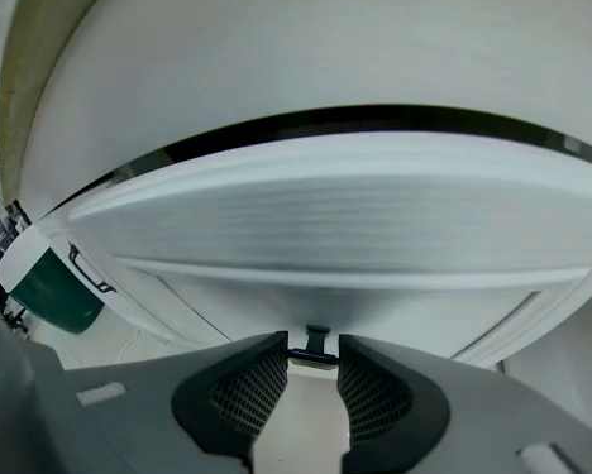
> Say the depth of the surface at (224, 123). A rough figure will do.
The surface at (224, 123) sits about 7 cm away.
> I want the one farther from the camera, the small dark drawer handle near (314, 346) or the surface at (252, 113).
It would be the small dark drawer handle near (314, 346).
